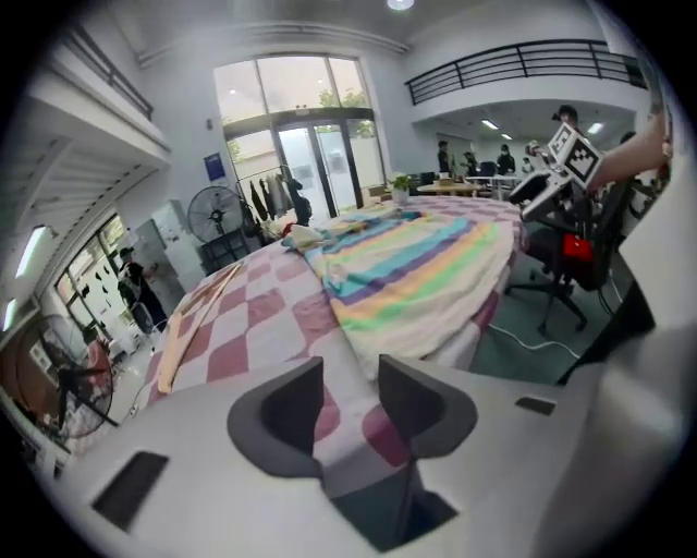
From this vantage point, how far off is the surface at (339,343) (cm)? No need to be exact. Roughly 16 centimetres.
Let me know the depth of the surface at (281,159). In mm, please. I'd say 2777 millimetres.
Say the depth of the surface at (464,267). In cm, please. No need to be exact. Estimated at 20 centimetres.
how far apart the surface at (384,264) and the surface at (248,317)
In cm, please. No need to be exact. Roughly 23 centimetres in a straight line.
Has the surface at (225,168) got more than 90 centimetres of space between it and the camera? yep
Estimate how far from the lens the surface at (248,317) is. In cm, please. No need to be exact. It's roughly 23 centimetres from the lens.
